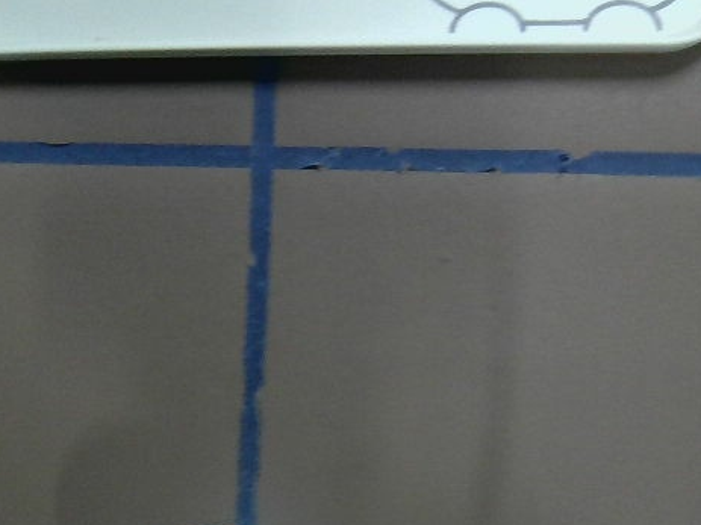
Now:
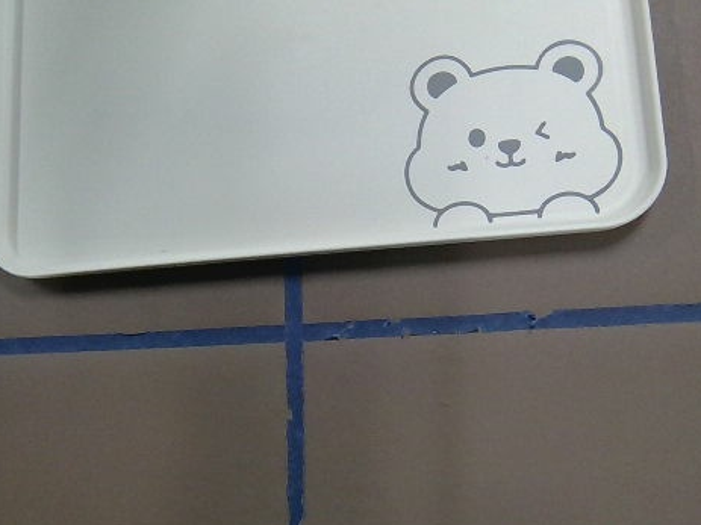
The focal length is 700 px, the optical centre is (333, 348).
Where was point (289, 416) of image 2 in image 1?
[251, 261]
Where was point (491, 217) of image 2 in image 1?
[524, 25]
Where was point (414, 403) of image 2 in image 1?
[407, 255]
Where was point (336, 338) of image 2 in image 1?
[316, 167]
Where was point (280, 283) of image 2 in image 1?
[248, 92]
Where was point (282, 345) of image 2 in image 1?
[246, 172]
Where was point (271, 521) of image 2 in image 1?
[222, 387]
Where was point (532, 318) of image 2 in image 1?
[563, 159]
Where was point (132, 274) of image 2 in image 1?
[58, 66]
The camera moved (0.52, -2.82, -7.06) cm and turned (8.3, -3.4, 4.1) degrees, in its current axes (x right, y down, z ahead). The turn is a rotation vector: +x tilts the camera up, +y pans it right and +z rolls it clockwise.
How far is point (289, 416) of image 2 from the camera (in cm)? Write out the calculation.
Same point in image 1: (251, 261)
Lens distortion: small
Corrected for the turn = (251, 261) rotated by (-8.3, 3.4, -4.1) degrees = (291, 368)
Parallax in y = 368 − 416 = -48 px
Pixels from centre = 368 − 348 = 20 px
Depth = (focal length × move down − pixels from centre × move ahead) / parallax = (700 × (-2.82) − 20 × (-7.06)) / (-48) = (-1974 − (-141.2)) / (-48) = -1832.8 / (-48) = 38.2 cm
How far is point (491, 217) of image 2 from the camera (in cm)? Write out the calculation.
Same point in image 1: (524, 25)
Lens distortion: small
Corrected for the turn = (524, 25) rotated by (-8.3, 3.4, -4.1) degrees = (538, 123)
Parallax in y = 123 − 217 = -94 px
Pixels from centre = 123 − 348 = -225 px
Depth = (focal length × move down − pixels from centre × move ahead) / parallax = (700 × (-2.82) − (-225) × (-7.06)) / (-94) = (-1974 − 1588.5) / (-94) = -3562.5 / (-94) = 37.9 cm
